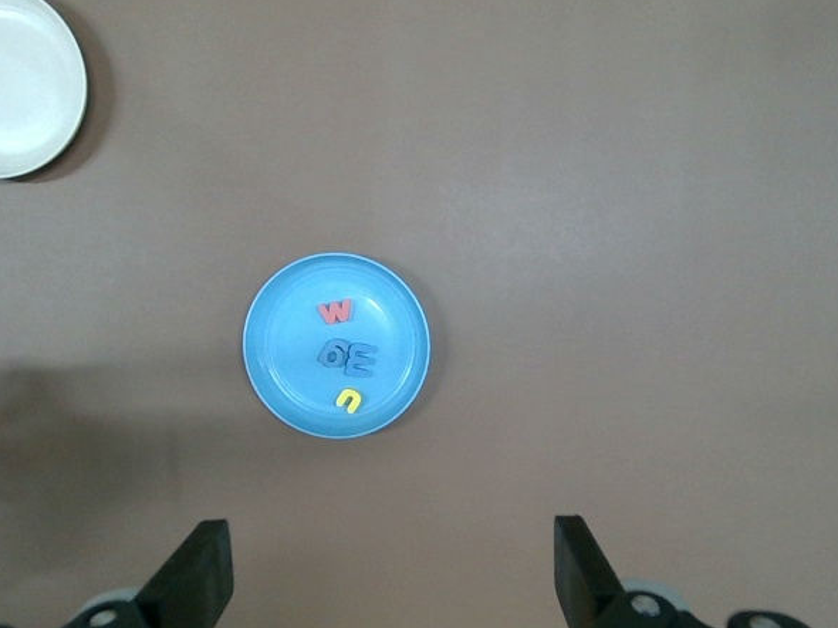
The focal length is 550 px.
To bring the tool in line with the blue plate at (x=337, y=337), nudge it left.
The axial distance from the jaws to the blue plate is 44 cm.
